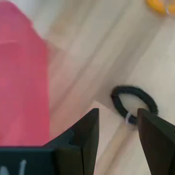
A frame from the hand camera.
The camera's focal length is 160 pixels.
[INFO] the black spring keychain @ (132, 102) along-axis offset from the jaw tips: 3.2 in.
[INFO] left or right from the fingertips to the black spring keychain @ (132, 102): Right.
